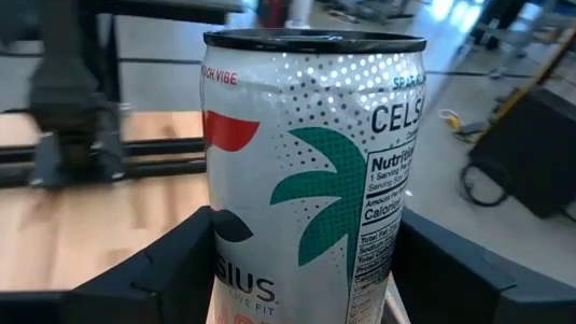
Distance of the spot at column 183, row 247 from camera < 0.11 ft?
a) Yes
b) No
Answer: b)
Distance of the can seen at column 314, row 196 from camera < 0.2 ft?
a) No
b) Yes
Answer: a)
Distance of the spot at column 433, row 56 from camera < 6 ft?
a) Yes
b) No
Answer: b)
